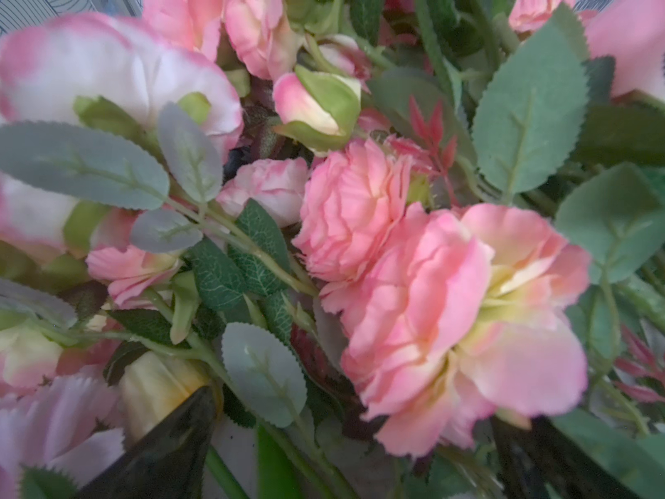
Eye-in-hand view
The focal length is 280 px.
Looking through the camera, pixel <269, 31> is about 10.3 centimeters away.
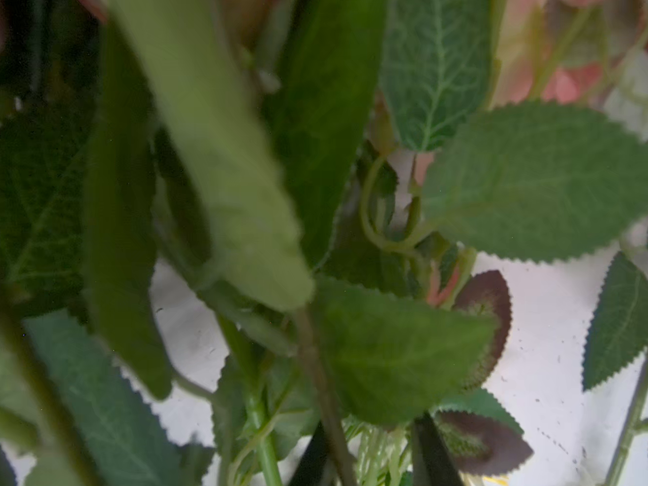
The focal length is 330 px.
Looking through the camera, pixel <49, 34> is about 8.2 centimeters away.
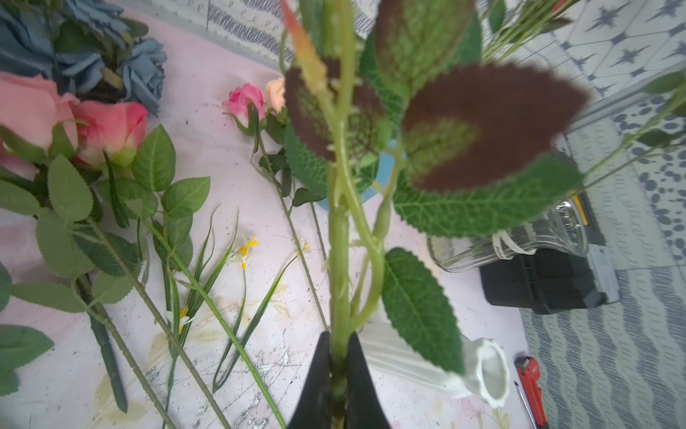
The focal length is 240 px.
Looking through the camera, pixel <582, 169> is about 59.2 centimeters away.
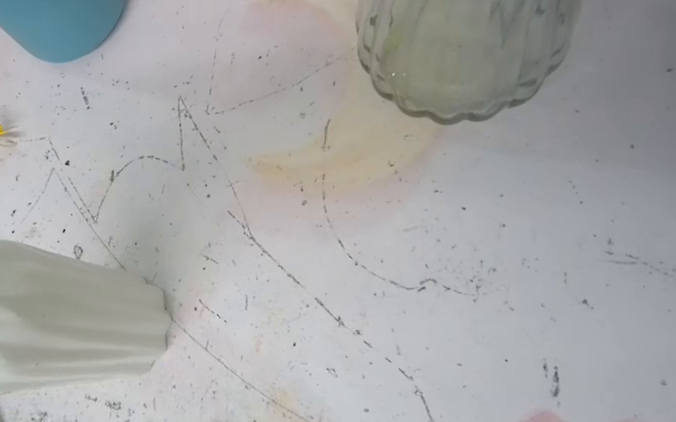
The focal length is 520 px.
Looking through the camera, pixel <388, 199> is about 31.3 centimeters away.
